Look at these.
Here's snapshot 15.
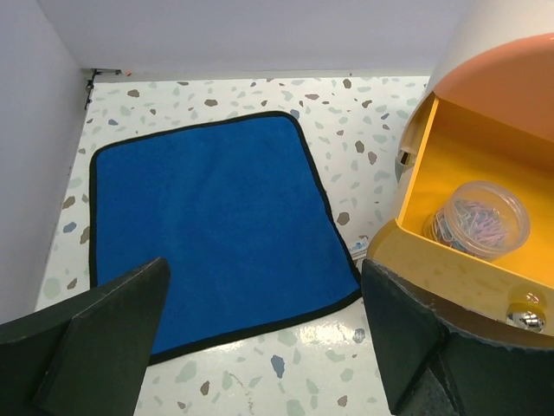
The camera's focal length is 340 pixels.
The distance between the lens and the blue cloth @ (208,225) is sixteen inches.
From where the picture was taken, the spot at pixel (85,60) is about twenty inches away.
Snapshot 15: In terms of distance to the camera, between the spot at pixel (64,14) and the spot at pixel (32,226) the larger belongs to the spot at pixel (64,14).
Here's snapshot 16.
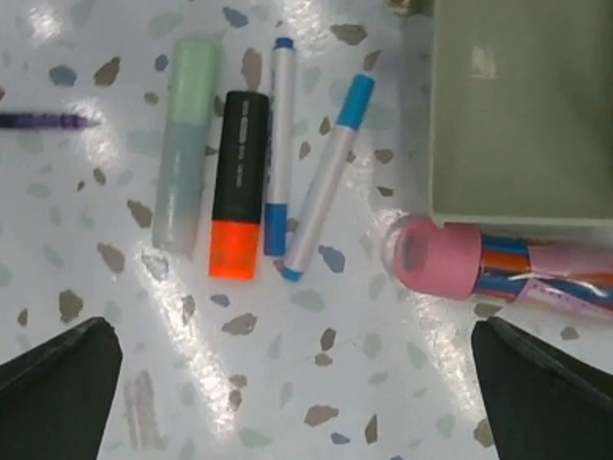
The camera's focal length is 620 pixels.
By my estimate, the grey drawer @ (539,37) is thirteen inches from the camera.
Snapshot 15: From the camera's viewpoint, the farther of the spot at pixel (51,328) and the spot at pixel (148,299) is the spot at pixel (148,299).
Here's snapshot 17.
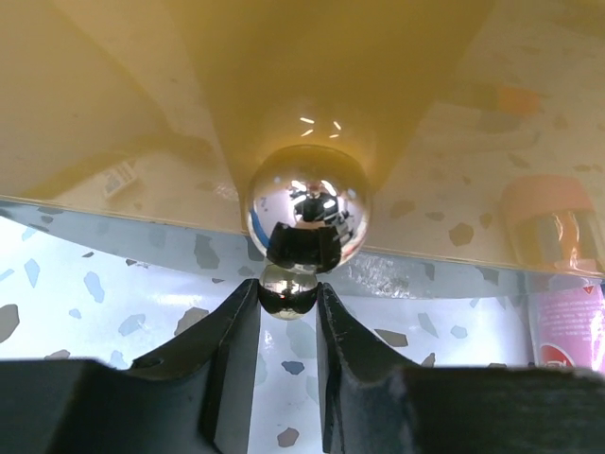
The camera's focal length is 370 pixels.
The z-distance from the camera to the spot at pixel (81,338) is seven inches.
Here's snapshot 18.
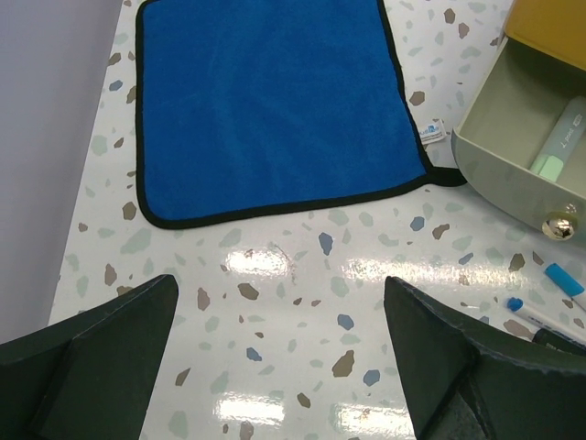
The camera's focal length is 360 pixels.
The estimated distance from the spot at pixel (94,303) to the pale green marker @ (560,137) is eighteen inches.
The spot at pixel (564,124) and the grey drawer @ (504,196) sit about four inches from each other.
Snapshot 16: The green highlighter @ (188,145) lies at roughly fourteen inches from the camera.
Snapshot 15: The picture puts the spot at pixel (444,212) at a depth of ten inches.
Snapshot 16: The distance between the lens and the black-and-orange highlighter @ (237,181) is fourteen inches.
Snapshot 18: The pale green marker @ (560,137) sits twelve inches from the camera.
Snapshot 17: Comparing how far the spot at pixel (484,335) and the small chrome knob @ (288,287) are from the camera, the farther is the spot at pixel (484,335).
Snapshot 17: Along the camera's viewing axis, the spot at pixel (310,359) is seven inches out.
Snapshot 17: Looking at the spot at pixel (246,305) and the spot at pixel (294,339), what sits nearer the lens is the spot at pixel (246,305).
